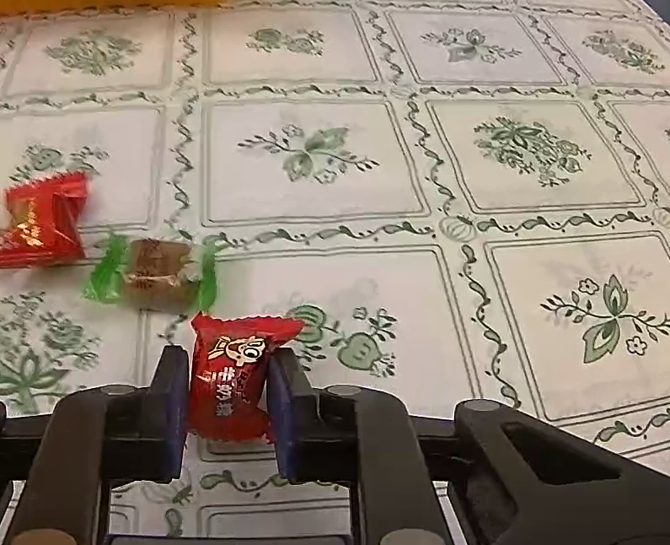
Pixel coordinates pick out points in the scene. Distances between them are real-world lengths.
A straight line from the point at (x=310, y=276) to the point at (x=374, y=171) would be 58 mm long.
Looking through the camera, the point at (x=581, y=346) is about 200 mm away.
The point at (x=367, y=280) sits 210 mm from the camera.
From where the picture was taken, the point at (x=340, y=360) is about 190 mm away.
